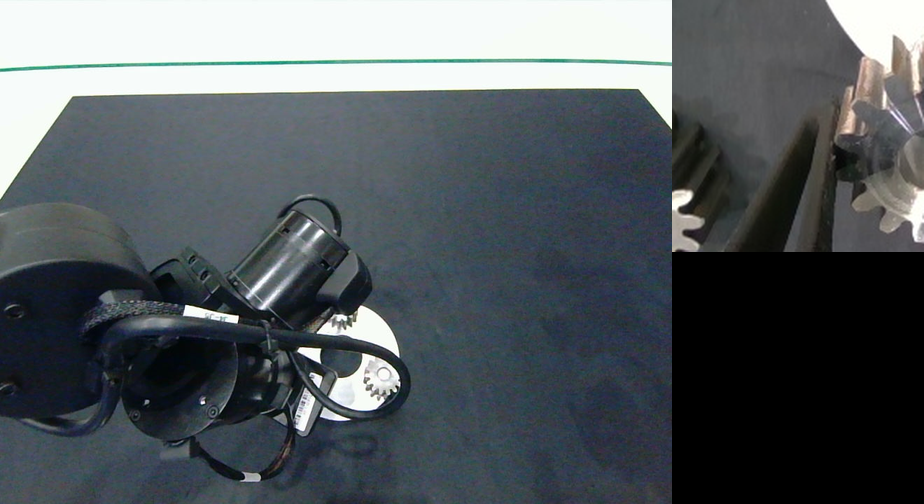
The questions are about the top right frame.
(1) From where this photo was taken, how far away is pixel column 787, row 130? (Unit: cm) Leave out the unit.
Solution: 18.3
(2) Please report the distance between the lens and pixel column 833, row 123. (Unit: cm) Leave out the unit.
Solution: 11.1
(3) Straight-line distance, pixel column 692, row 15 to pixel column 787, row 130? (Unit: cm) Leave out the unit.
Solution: 4.7
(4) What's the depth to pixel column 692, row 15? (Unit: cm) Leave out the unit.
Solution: 17.0
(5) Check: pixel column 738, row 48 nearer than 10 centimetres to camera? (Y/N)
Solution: N
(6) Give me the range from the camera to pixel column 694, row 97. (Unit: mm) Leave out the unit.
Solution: 183
